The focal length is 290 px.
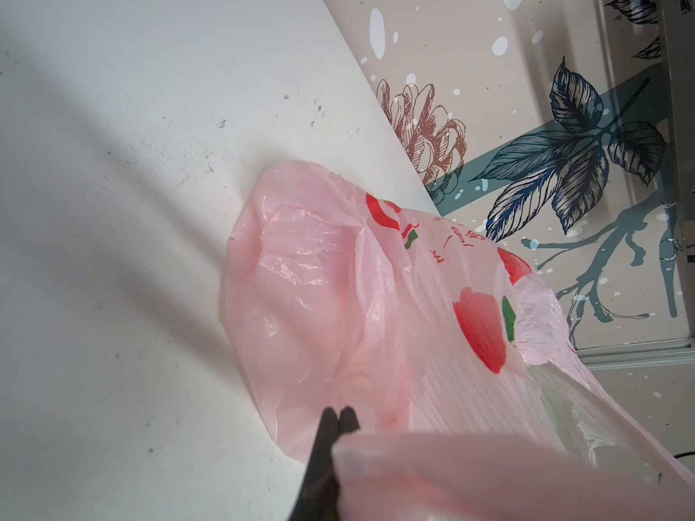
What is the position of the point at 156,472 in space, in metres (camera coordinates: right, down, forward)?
(-0.092, 0.095, 0.139)

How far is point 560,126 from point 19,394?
71.3 centimetres

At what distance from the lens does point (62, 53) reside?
15.0cm

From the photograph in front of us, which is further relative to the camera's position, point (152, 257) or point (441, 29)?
point (441, 29)

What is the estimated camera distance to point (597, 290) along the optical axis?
0.733m

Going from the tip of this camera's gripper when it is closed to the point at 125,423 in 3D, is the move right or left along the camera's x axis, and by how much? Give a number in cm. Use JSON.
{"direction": "left", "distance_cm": 9.9}

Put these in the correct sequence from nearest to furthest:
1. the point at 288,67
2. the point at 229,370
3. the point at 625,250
the point at 229,370
the point at 288,67
the point at 625,250

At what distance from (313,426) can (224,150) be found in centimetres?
19.4

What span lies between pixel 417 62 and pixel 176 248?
0.514m

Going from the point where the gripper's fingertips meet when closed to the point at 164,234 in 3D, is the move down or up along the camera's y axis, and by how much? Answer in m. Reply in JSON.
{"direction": "up", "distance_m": 0.064}

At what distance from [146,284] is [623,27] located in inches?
26.31

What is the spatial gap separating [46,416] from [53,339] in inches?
1.11

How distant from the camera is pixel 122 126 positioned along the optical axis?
0.543 ft

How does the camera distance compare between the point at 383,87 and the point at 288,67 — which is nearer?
the point at 288,67

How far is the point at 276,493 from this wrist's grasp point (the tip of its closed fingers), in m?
0.132

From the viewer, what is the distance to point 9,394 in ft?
0.355

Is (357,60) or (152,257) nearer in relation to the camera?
(152,257)

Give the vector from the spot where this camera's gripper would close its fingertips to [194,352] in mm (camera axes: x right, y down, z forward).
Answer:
(-84, 1, 72)

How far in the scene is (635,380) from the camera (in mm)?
771

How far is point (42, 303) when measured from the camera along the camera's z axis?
0.397 feet

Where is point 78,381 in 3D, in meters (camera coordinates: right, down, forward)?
(-0.118, 0.049, 0.124)

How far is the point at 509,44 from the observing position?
474 millimetres

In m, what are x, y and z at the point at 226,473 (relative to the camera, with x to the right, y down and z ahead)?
(-0.069, 0.111, 0.164)

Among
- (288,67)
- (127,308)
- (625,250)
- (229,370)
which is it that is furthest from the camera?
(625,250)

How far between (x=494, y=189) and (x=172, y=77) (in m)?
0.611

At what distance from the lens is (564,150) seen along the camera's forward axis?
1.824ft

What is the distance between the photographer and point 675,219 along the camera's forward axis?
0.589 m
